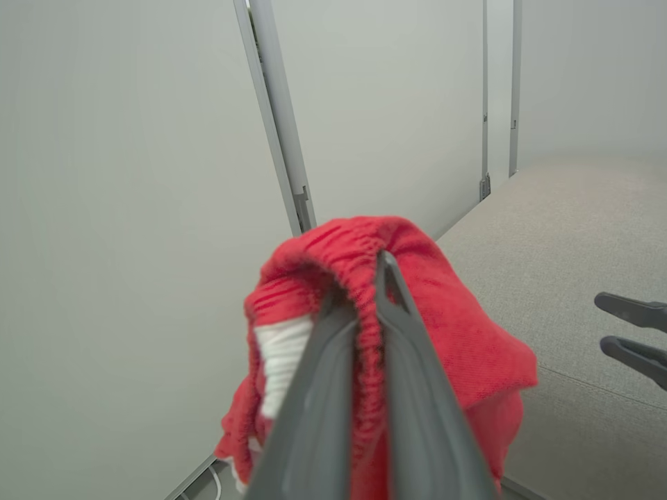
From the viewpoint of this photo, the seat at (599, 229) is 63.0 centimetres away.
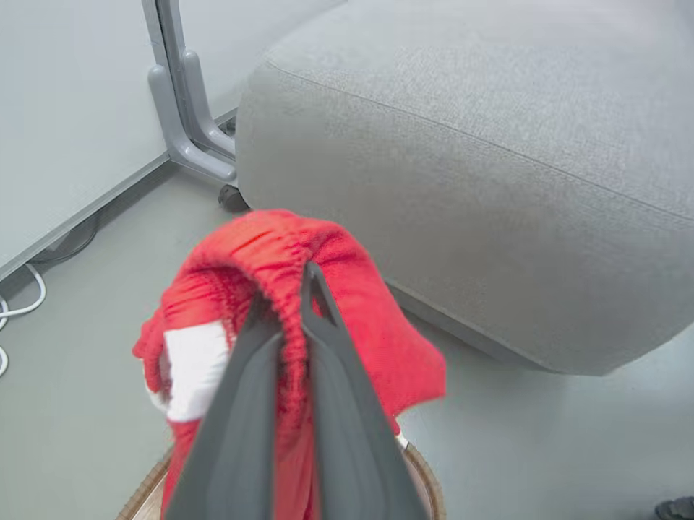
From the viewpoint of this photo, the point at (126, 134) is 57.3 centimetres away.
